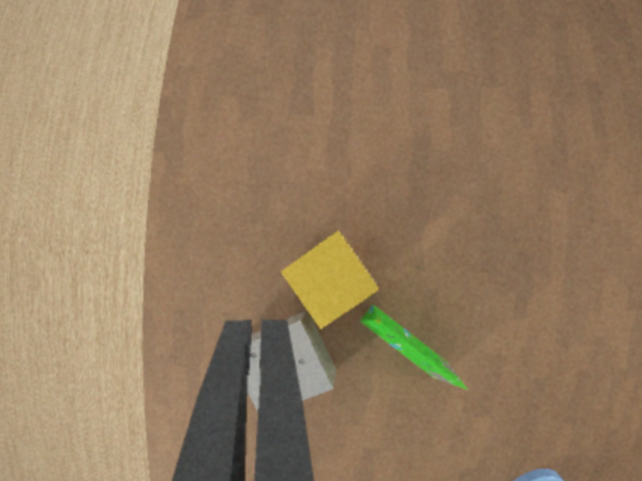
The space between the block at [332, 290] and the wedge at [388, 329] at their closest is 1.6cm.
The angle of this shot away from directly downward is 5 degrees.
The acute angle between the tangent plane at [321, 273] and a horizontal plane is 0 degrees.
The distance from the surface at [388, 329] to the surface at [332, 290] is 5.4cm.
